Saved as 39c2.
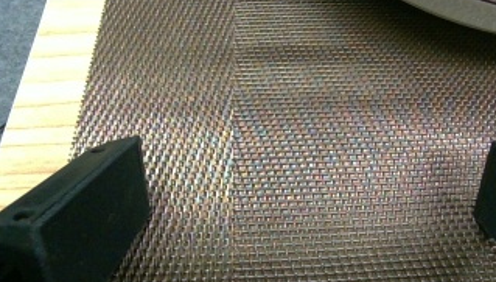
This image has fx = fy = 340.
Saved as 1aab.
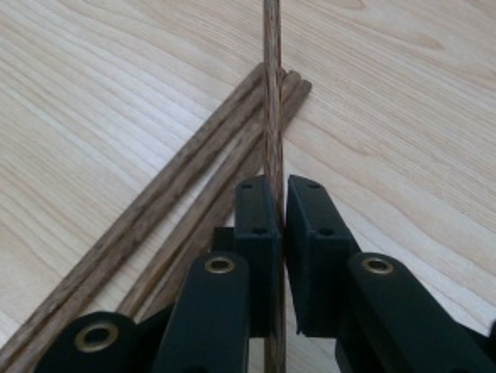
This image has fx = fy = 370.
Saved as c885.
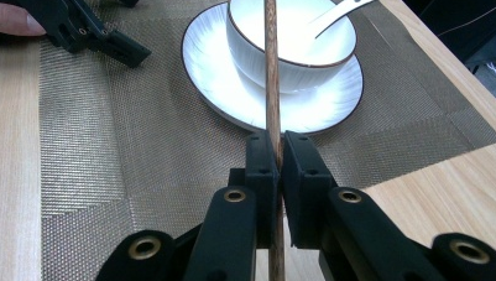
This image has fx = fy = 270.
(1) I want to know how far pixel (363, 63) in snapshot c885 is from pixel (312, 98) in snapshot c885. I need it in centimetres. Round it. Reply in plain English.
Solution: The 3D distance between pixel (363, 63) in snapshot c885 and pixel (312, 98) in snapshot c885 comes to 11 centimeters.
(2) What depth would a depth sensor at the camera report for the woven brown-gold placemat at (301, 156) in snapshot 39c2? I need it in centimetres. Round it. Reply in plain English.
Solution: The depth at the woven brown-gold placemat at (301, 156) in snapshot 39c2 is 10 centimeters.
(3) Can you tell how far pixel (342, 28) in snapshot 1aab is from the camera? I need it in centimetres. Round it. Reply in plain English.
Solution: Along the camera's viewing axis, pixel (342, 28) in snapshot 1aab is 21 centimeters out.
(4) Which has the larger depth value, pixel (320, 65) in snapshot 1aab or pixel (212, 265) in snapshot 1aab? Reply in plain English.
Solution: Seen from the camera, of pixel (320, 65) in snapshot 1aab and pixel (212, 265) in snapshot 1aab the further one is pixel (320, 65) in snapshot 1aab.
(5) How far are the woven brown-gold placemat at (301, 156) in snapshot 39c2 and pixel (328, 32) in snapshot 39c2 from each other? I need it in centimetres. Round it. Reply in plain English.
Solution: The woven brown-gold placemat at (301, 156) in snapshot 39c2 and pixel (328, 32) in snapshot 39c2 sit about 5 centimeters from each other.
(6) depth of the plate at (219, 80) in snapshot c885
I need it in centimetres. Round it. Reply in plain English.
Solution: From the lens, the plate at (219, 80) in snapshot c885 is about 26 centimeters away.
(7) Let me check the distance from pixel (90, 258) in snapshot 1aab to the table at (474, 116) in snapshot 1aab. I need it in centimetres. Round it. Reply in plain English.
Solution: The direct distance between pixel (90, 258) in snapshot 1aab and the table at (474, 116) in snapshot 1aab works out to 19 centimeters.
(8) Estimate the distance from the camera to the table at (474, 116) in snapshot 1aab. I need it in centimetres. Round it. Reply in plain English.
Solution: The table at (474, 116) in snapshot 1aab appears at a camera distance of 19 centimeters.
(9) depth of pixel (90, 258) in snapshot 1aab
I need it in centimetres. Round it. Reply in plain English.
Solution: Pixel (90, 258) in snapshot 1aab lies at roughly 13 centimeters from the camera.
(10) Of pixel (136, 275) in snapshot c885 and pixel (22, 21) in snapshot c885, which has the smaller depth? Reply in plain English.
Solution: Pixel (136, 275) in snapshot c885 and pixel (22, 21) in snapshot c885 differ in depth, and the closer of them is pixel (136, 275) in snapshot c885.
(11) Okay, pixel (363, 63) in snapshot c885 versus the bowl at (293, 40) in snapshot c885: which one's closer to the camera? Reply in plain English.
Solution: Between pixel (363, 63) in snapshot c885 and the bowl at (293, 40) in snapshot c885, the one closer to the camera is the bowl at (293, 40) in snapshot c885.
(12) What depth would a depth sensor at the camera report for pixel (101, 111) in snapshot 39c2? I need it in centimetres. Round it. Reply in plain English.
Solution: The range from the camera to pixel (101, 111) in snapshot 39c2 is 11 centimeters.
